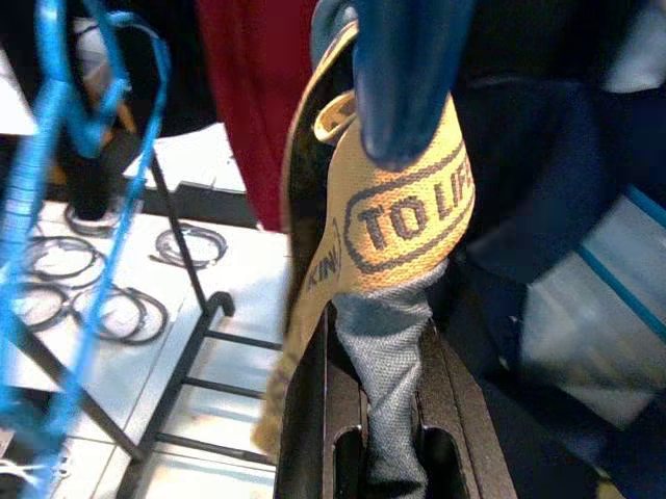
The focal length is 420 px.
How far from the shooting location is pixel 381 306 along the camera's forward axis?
73 mm

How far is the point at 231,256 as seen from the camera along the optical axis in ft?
3.735

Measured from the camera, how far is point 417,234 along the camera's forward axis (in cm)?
6.8

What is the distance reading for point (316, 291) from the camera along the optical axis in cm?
9.4

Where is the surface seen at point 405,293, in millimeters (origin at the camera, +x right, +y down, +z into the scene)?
(12, 8, 72)

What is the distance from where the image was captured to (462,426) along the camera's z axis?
0.225 feet

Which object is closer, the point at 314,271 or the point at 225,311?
the point at 314,271

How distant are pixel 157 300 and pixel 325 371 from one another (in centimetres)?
105.2

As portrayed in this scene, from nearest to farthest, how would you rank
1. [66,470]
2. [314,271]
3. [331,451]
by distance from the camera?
[331,451]
[314,271]
[66,470]

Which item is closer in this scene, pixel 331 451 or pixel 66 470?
pixel 331 451

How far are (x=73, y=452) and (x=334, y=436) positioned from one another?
96.0cm

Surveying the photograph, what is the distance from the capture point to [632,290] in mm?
279

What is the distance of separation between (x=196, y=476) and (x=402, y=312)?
2.885 ft

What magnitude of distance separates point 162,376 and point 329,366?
947 mm

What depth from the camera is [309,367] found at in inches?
2.97

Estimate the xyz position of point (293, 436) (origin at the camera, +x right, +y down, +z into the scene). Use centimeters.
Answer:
(-0.6, 3.1, 6.9)

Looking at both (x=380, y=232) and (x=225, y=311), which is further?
(x=225, y=311)

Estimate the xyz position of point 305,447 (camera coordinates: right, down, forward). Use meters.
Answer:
(-0.004, 0.032, 0.065)

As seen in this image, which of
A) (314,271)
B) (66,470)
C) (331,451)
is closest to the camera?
(331,451)

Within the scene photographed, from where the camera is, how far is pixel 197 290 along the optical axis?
0.954m

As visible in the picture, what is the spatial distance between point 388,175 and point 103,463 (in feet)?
3.120

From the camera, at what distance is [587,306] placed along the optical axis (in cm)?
30.5

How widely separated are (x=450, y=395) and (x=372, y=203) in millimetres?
36
